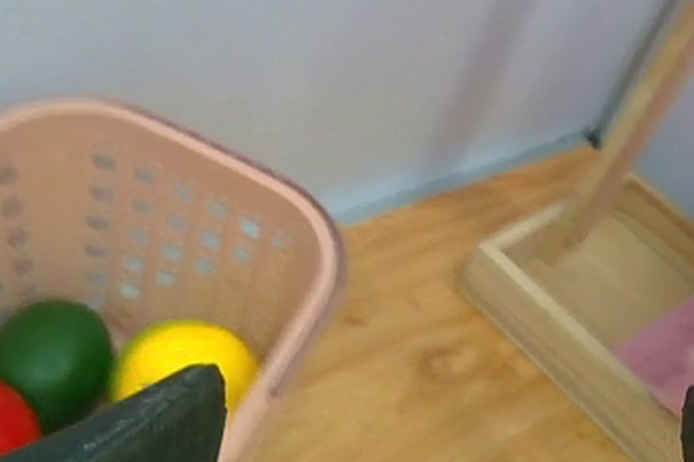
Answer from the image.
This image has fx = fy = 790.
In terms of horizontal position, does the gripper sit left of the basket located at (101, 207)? no
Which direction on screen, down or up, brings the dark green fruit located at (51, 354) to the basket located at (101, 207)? up
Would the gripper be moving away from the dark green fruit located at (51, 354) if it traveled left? no
